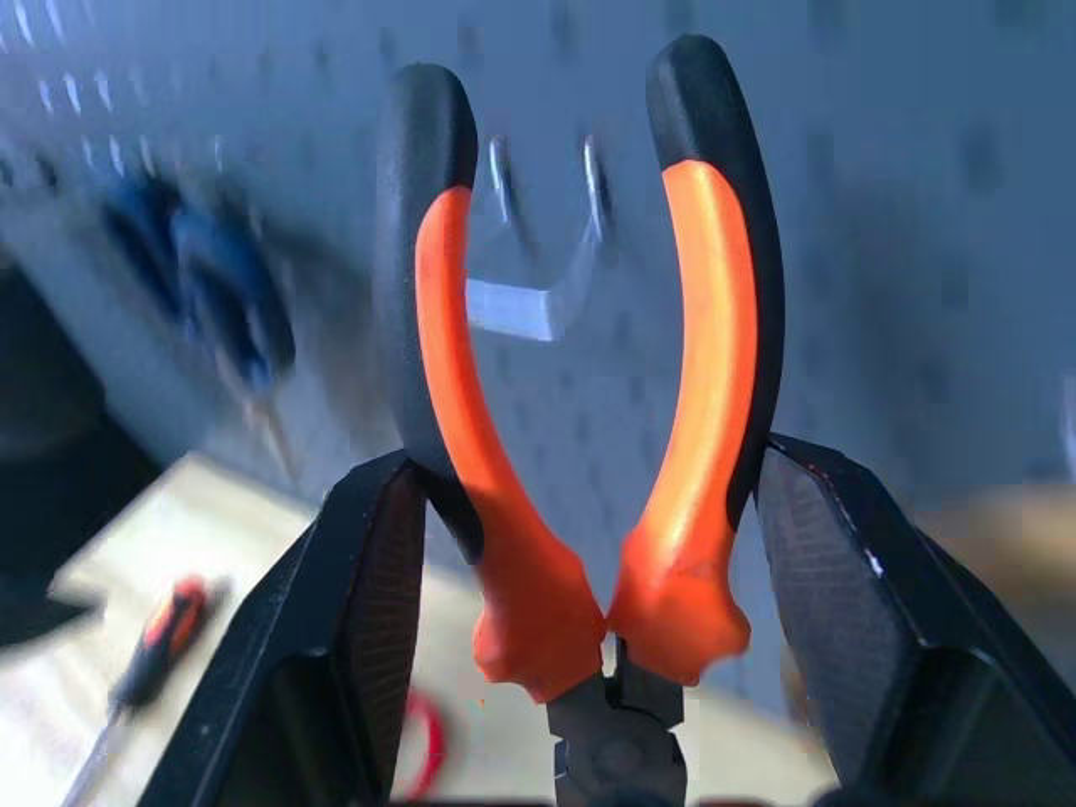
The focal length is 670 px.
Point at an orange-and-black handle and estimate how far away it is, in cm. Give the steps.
Pixel: (675, 612)
Endpoints: (682, 683), (726, 57)
Span in pixels = sqrt((726 - 682)^2 + (683 - 57)^2) = 628 px
Actual span: about 8.6 cm
Depth = focal length * actual span / span in pixels = 670 * 8.6 / 628 = 9.2 cm
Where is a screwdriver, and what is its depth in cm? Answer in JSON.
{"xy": [174, 626], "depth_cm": 42.9}
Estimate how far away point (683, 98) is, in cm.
8.7
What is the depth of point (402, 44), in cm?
16.1
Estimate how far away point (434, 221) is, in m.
0.09
